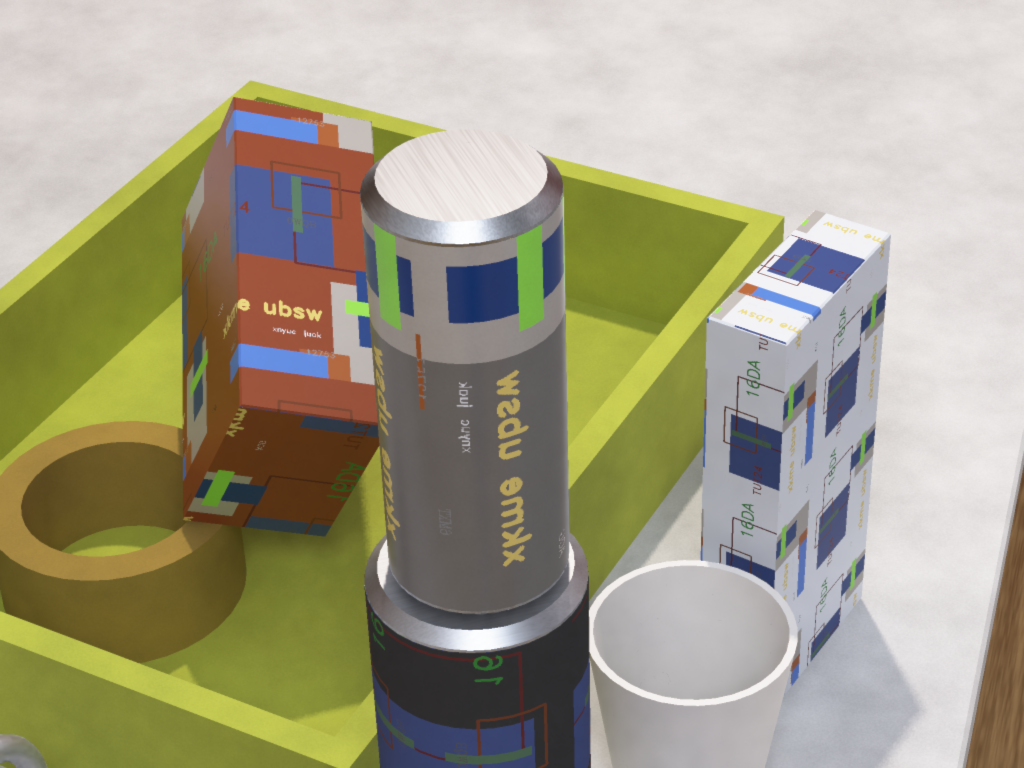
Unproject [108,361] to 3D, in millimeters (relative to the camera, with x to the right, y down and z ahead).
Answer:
(-198, -11, 1177)

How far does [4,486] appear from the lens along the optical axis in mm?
1026

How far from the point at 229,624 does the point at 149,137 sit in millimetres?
416

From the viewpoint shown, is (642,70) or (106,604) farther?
(642,70)

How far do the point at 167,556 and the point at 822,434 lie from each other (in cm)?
27.3

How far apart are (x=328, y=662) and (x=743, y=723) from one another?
20.4 centimetres

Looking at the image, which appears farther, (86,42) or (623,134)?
(86,42)

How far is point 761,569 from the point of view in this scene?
0.931 metres

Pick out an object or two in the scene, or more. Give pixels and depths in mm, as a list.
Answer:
- box [797,421]: 896 mm

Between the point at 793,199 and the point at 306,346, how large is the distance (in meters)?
0.409

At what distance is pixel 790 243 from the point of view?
2.995 feet

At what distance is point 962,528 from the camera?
1065 mm

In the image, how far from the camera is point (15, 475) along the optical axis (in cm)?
103.2

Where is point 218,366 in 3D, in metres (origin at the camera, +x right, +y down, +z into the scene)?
(-0.119, -0.007, 0.973)

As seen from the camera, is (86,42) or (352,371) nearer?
(352,371)

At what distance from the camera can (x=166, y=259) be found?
1200 mm

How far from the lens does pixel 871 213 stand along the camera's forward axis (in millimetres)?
1270

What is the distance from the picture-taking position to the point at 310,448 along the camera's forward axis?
95.9 centimetres
